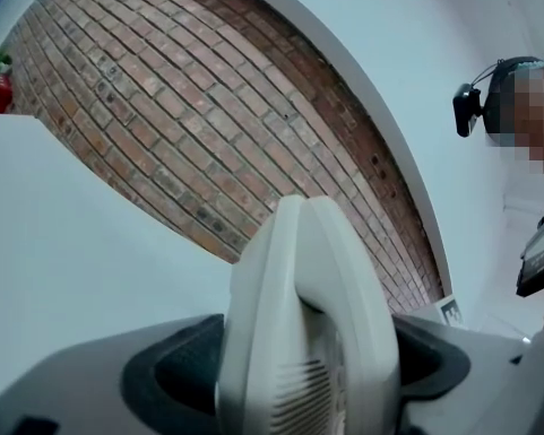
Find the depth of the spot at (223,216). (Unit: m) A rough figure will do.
Roughly 0.52 meters.

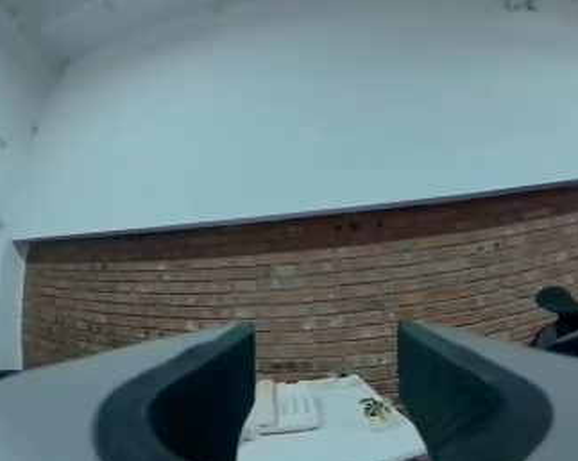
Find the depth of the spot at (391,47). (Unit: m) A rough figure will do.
Roughly 1.21 meters.

